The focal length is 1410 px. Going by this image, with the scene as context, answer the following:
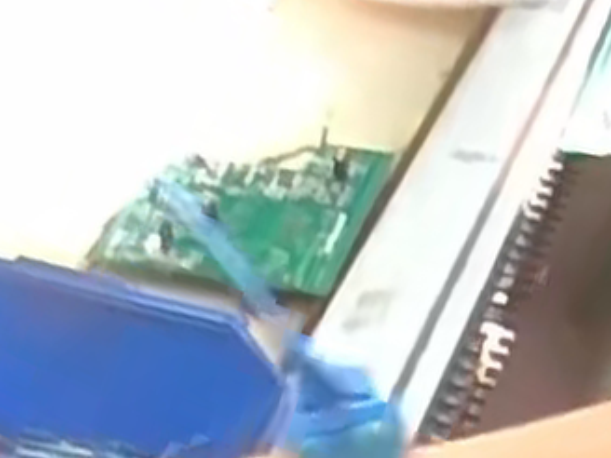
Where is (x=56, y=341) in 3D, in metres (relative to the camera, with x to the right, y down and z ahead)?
(-0.079, 0.036, 0.445)

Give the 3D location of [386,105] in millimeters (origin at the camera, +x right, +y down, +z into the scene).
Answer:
(38, -59, 670)

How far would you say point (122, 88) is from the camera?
0.707 meters

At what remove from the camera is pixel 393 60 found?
0.682 metres

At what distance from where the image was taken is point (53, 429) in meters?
0.454

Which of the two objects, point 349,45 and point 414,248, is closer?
point 414,248

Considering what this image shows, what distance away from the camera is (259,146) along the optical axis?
69.1 centimetres

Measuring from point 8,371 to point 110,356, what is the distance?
37 mm

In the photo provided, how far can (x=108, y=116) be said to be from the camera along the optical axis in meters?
0.709

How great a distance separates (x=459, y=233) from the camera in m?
0.520

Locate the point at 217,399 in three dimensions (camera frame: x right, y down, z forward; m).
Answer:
(-0.027, 0.052, 0.429)

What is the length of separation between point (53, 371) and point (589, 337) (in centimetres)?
35.4

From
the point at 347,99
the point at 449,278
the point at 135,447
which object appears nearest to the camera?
the point at 135,447

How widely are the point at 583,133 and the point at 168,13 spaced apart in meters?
0.228

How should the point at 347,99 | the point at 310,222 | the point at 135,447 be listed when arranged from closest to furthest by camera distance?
the point at 135,447
the point at 310,222
the point at 347,99

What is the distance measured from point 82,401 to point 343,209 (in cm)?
15.5

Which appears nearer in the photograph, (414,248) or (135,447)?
(135,447)

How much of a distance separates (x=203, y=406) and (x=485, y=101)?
0.222 meters

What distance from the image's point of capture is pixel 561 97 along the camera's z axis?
60.7cm

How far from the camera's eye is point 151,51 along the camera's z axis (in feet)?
2.310

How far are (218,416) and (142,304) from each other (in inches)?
1.63

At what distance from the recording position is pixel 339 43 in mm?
691
